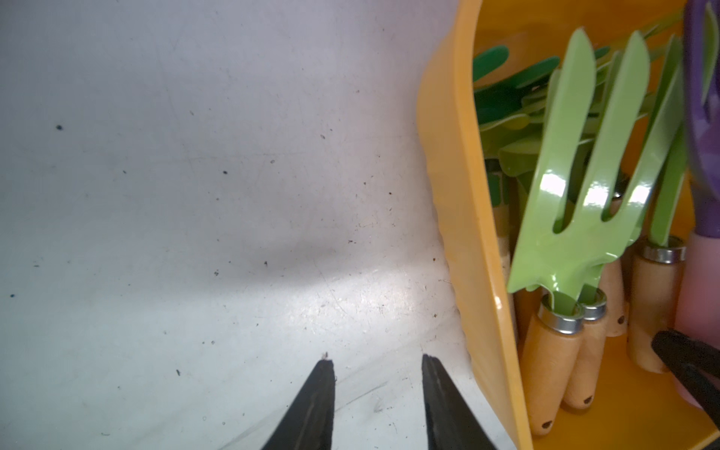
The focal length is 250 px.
The camera is separated from the spot at pixel <121, 77> by 10 cm.
The camera sees the spot at pixel <440, 318> at a depth of 16 cm.
From the camera's viewpoint, the closer of the spot at pixel <261, 259> and the spot at pixel <614, 118> is the spot at pixel <614, 118>.
The camera sees the spot at pixel <314, 115> at a depth of 12 cm.
